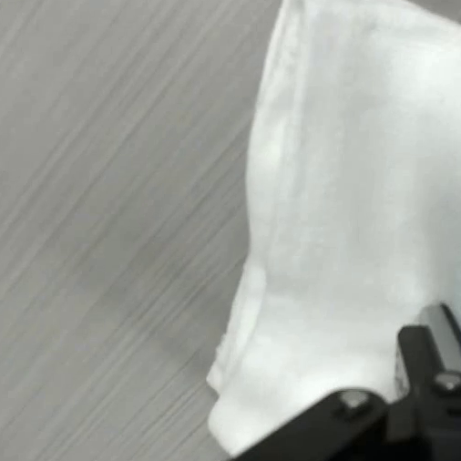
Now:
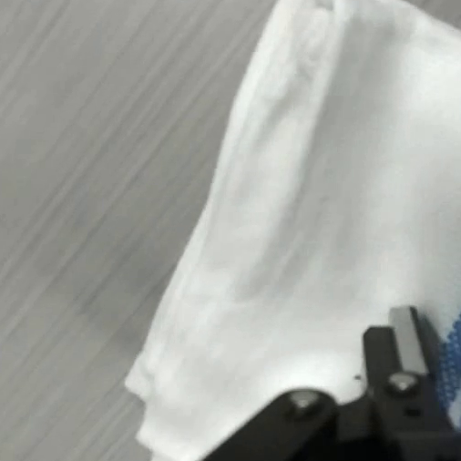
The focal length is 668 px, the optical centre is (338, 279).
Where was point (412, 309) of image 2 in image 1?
moved
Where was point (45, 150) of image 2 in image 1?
[44, 109]
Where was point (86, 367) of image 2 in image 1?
[82, 318]
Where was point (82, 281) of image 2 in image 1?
[79, 235]
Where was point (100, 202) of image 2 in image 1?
[96, 159]
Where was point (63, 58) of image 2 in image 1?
[61, 20]
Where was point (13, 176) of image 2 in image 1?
[13, 133]
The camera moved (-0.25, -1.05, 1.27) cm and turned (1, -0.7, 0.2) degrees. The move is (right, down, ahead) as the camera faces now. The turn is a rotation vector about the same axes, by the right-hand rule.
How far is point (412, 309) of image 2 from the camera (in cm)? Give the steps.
Match in image 1: it moved, so can't triangulate
Depth: about 17.3 cm
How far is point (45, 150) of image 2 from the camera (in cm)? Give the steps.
Match in image 1: (44, 109)
Lens distortion: small
Corrected for the turn = (44, 109) rotated by (-1, 0.7, -0.2) degrees = (54, 123)
Disparity in y = 123 - 150 = -27 px
Pixels from centre = 123 - 279 = -156 px
Depth = (focal length * move down - pixels from centre * move ahead) / disparity = (668 * (-1.05) - (-156) * 1.27) / (-27) = (-701.4 - (-198.12)) / (-27) = -503.28 / (-27) = 18.6 cm
